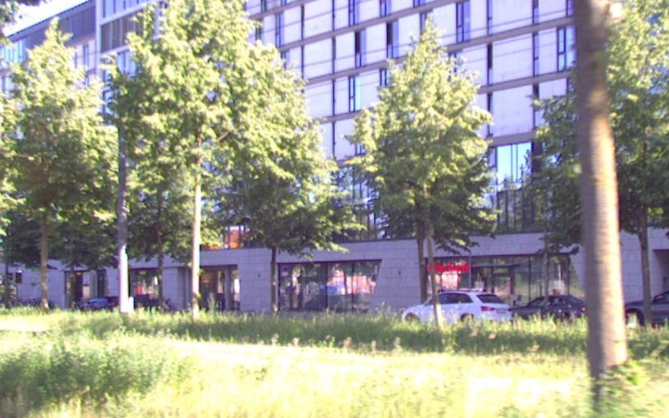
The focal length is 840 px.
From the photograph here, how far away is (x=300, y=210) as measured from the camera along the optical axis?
1700 inches

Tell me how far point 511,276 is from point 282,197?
51.6 ft

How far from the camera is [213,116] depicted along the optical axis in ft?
82.7

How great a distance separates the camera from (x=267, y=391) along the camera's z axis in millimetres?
8885

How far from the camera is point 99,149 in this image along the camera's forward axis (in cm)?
3462

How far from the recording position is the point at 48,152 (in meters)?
33.5

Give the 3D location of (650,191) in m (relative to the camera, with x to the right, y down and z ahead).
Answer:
(10.54, -0.56, 27.25)

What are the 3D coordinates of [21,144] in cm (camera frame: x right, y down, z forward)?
(-1207, -236, 3352)

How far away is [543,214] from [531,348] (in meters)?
17.2

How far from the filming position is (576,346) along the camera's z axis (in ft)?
50.5

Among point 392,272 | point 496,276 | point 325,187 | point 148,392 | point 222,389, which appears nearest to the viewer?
point 148,392

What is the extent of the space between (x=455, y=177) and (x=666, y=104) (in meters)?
10.6

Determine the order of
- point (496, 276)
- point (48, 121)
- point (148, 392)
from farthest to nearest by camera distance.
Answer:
point (496, 276), point (48, 121), point (148, 392)

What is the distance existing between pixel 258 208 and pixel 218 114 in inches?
673

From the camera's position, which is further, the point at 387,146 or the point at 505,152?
the point at 505,152

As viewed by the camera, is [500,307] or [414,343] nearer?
[414,343]

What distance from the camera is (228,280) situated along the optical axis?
67.4 metres

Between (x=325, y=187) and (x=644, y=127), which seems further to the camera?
(x=325, y=187)

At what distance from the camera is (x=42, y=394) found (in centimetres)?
870

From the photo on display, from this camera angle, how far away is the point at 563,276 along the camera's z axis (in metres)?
45.9

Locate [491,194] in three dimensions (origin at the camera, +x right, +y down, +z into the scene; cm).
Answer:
(690, -58, 3633)

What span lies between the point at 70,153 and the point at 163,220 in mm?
17250

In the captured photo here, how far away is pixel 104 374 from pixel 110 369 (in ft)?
1.06
